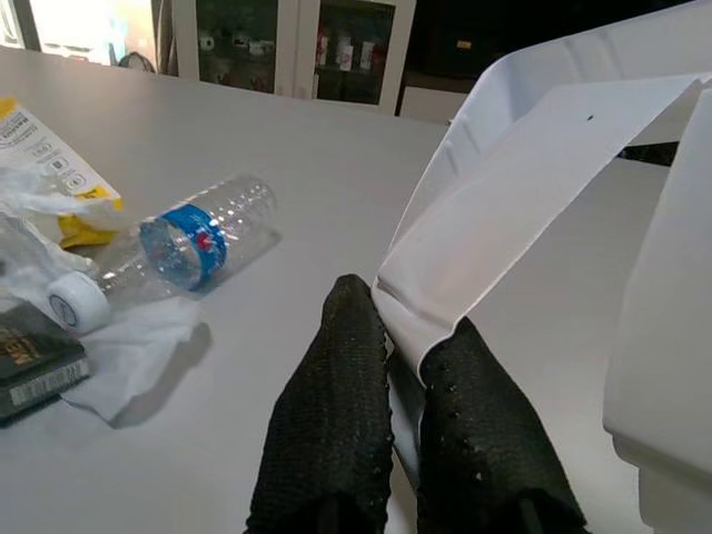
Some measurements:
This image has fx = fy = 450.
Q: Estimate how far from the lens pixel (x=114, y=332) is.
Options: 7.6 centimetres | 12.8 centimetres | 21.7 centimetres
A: 21.7 centimetres
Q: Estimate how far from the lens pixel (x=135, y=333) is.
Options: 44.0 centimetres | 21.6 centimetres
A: 21.6 centimetres
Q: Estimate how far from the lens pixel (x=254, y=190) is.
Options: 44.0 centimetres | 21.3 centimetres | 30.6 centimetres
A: 30.6 centimetres
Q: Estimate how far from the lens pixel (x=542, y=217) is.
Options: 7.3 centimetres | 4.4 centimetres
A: 7.3 centimetres
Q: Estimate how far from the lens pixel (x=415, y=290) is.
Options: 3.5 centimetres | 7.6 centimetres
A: 7.6 centimetres
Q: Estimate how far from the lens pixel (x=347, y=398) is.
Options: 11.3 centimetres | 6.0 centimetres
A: 6.0 centimetres
